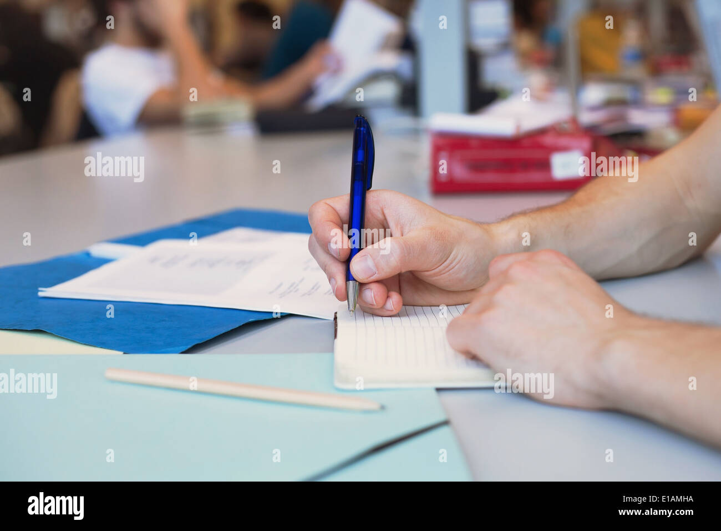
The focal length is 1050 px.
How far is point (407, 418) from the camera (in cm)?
58.6
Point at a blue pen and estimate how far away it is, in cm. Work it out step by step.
Position in the image: (358, 199)
Endpoints: (350, 310), (364, 117)
Apparent size = sqrt((364 - 350)^2 + (310 - 117)^2) = 194 px
True size ≈ 13.2 cm
Depth = focal length * true size / apparent size = 1050 * 13.2 / 194 = 71.4 cm
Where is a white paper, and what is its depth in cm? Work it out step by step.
Position in the image: (213, 276)
Endpoints: (40, 289), (324, 274)
Apparent size = sqrt((324 - 40)^2 + (289 - 274)^2) = 284 px
True size ≈ 22.1 cm
Depth = focal length * true size / apparent size = 1050 * 22.1 / 284 = 81.7 cm
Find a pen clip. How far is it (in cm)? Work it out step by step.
Position in the image: (370, 156)
Endpoints: (367, 119), (369, 189)
Apparent size = sqrt((369 - 367)^2 + (189 - 119)^2) = 70 px
True size ≈ 5.0 cm
Depth = focal length * true size / apparent size = 1050 * 5.0 / 70 = 75.0 cm
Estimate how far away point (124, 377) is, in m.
0.63
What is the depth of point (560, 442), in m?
0.57
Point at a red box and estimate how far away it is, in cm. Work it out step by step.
Position in the image: (512, 160)
Endpoints: (430, 167), (613, 149)
Apparent size = sqrt((613 - 430)^2 + (167 - 149)^2) = 184 px
True size ≈ 20.6 cm
Depth = focal length * true size / apparent size = 1050 * 20.6 / 184 = 117.6 cm
